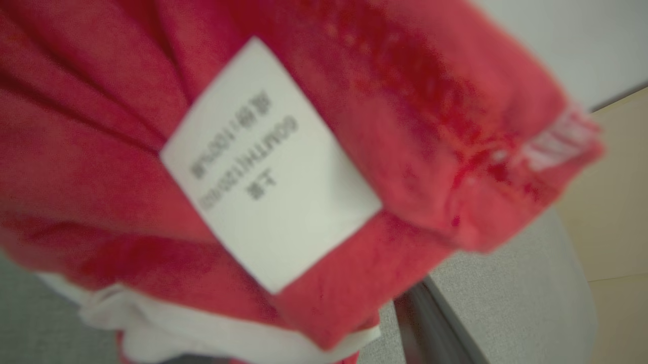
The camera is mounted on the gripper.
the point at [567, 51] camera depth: 50.1 centimetres
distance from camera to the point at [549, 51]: 49.8 centimetres
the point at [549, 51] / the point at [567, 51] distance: 5.1 centimetres
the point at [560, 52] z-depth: 50.1 centimetres
